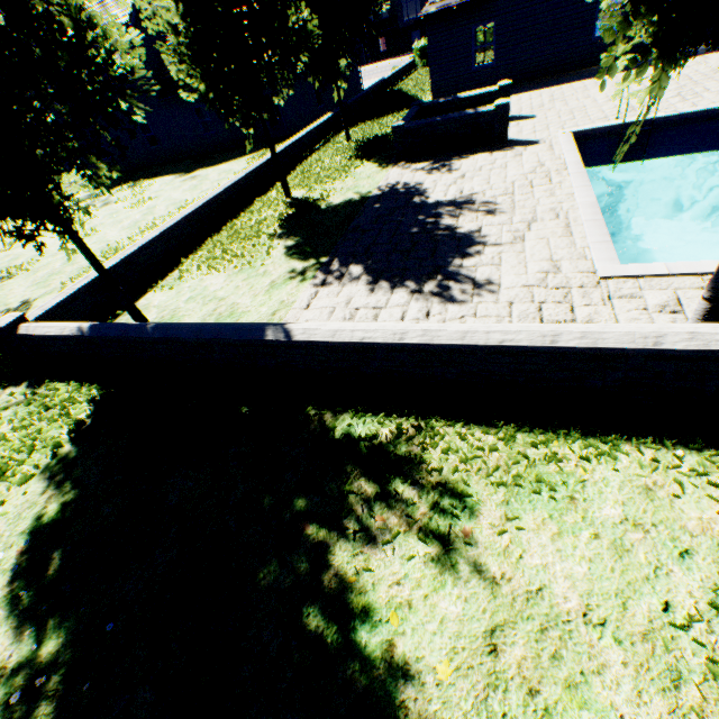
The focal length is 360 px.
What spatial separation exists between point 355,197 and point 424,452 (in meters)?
8.92

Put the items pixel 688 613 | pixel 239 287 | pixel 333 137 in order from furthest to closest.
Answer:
pixel 333 137 → pixel 239 287 → pixel 688 613

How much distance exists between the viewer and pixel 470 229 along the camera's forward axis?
24.2 ft

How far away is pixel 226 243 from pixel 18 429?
21.1 feet

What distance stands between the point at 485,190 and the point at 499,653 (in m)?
8.96

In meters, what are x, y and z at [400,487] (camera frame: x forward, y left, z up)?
(3.63, -0.41, -1.29)

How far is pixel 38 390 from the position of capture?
6.62m

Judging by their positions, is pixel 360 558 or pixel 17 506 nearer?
pixel 360 558

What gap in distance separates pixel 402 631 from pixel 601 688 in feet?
4.28

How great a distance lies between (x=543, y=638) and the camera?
2.55 m

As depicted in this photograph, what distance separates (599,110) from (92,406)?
15678 millimetres

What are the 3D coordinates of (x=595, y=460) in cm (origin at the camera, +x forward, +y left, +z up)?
(338, -223, -95)

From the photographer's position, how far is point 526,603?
271 cm

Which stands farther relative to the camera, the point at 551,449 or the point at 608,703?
the point at 551,449

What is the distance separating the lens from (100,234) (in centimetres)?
1441

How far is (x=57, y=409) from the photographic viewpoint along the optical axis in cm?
599

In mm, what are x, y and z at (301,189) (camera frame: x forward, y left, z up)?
(12367, 1990, 5855)

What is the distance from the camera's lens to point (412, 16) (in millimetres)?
57969

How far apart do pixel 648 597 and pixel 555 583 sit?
0.60 m

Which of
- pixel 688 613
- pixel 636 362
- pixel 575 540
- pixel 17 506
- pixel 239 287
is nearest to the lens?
pixel 688 613

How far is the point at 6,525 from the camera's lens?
4441mm

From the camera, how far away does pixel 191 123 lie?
2350 centimetres

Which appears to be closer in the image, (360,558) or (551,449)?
(360,558)
